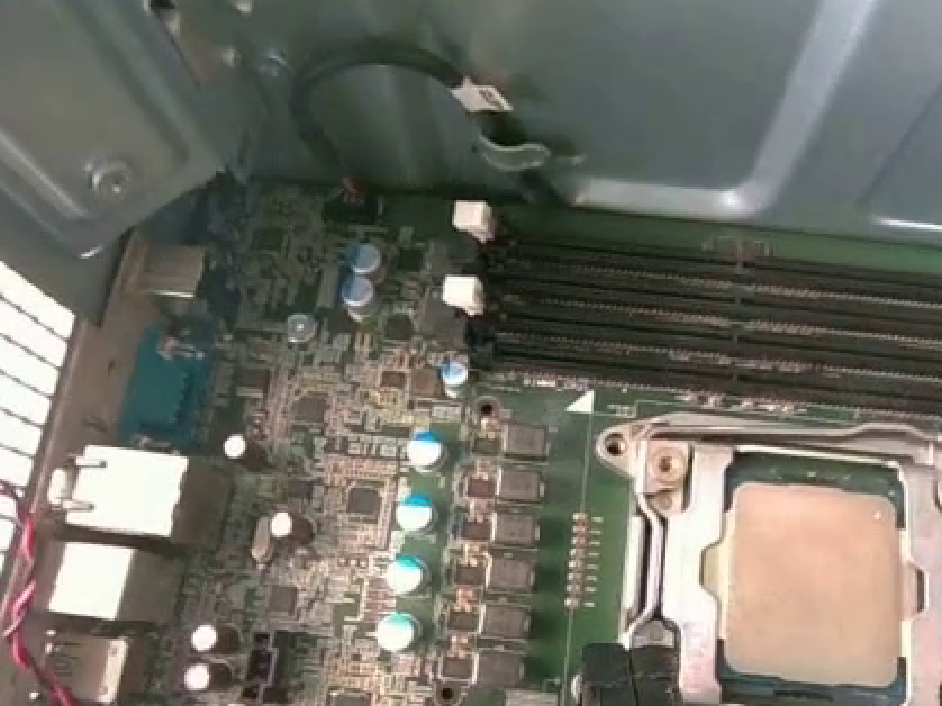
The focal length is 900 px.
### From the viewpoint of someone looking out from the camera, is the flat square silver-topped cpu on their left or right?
right

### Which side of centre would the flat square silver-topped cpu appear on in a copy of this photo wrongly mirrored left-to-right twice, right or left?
right

